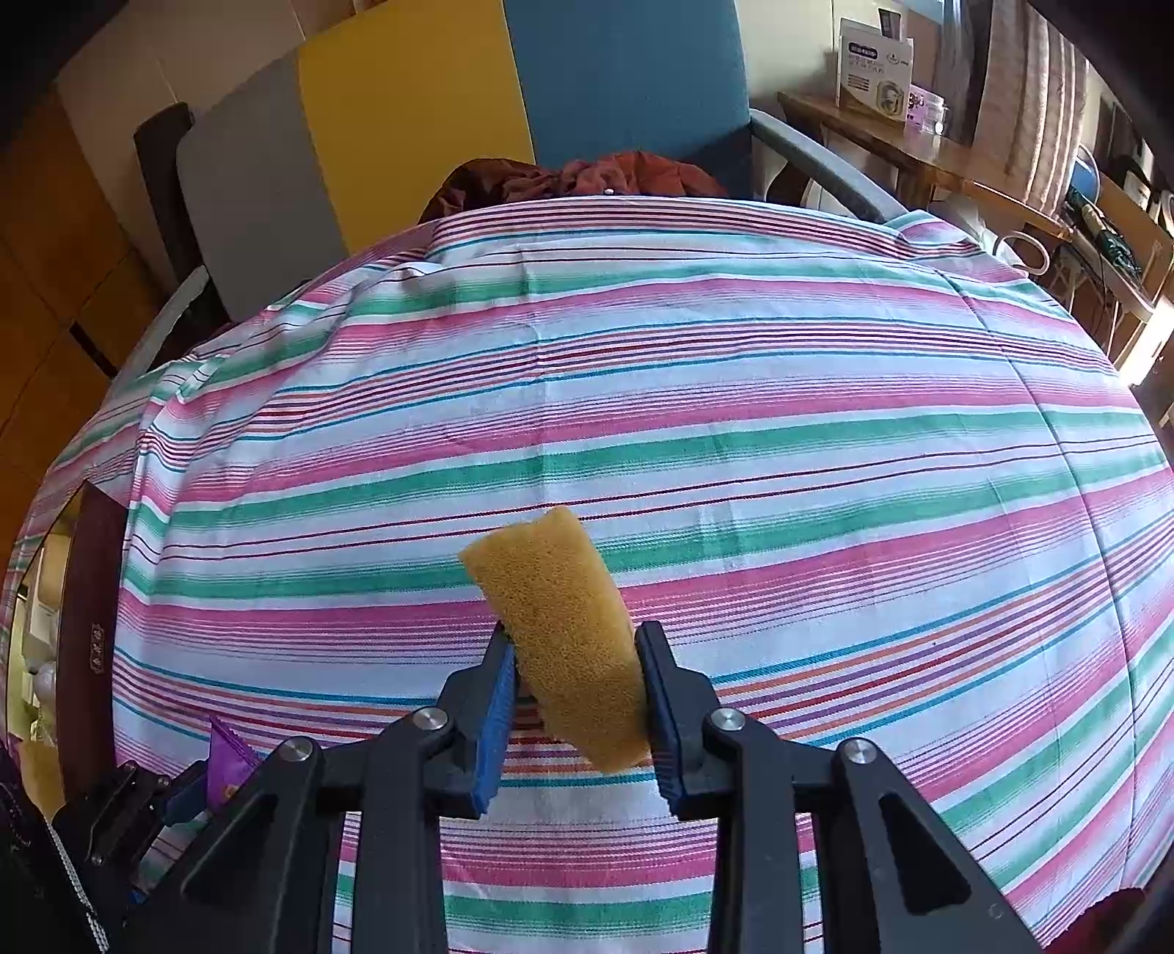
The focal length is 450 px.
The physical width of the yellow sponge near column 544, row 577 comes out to 0.031m.
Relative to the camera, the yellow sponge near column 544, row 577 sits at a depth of 0.111m.
